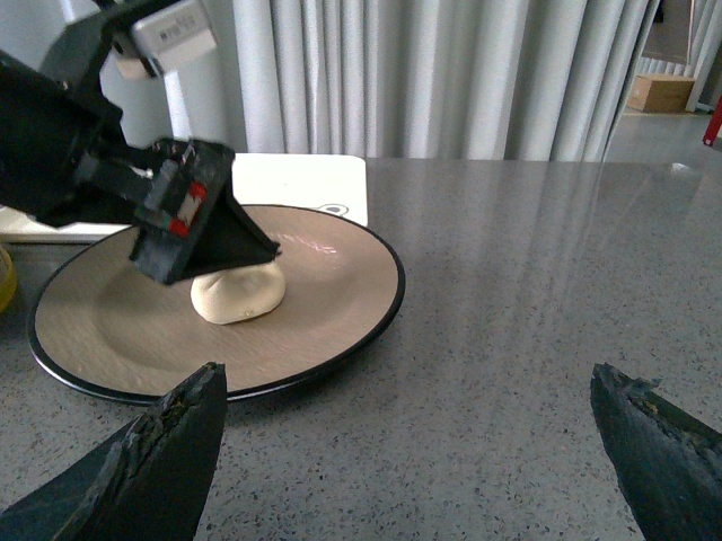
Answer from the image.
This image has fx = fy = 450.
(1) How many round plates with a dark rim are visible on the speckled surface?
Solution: There is one.
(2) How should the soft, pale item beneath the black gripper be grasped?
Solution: It should be grasped gently from its sides so that it is not crushed.
(3) Say which is more distant from the camera: the grey table at (543, 283) or pixel (295, 68).
Solution: pixel (295, 68)
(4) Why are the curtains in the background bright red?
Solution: They are white, not red.
